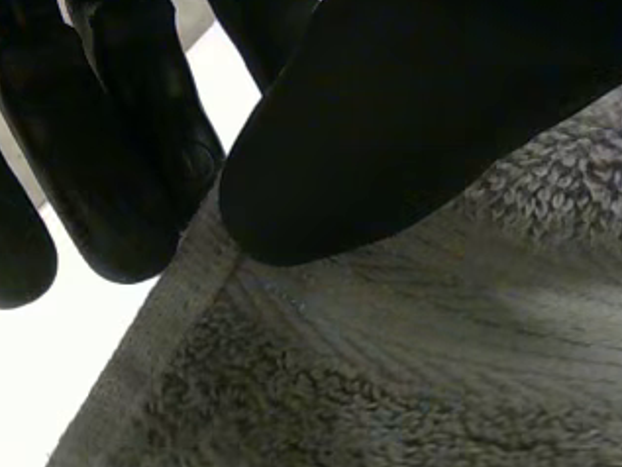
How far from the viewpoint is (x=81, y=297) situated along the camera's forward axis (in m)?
0.455

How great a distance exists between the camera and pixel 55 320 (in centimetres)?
44.8

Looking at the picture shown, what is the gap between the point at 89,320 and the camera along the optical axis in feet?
1.414

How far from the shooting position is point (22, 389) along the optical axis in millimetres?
415

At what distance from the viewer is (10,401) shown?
1.352 feet

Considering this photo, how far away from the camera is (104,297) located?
0.442 metres

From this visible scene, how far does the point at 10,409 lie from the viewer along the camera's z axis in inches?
15.98

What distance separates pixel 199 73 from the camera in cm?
60.4
